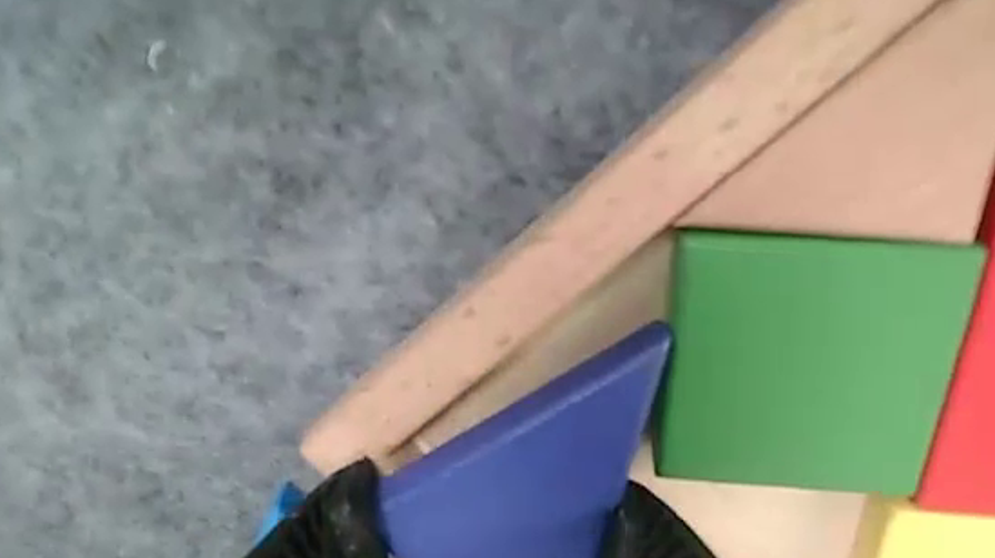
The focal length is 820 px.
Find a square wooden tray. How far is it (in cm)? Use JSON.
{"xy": [655, 196], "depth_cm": 10.1}
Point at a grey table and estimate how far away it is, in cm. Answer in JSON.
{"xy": [147, 176], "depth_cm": 11.3}
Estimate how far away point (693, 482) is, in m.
0.129
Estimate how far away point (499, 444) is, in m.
0.108
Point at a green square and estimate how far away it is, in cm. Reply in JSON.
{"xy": [809, 357], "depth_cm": 10.9}
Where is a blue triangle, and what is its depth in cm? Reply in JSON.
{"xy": [504, 522], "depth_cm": 11.5}
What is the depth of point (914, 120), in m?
0.097
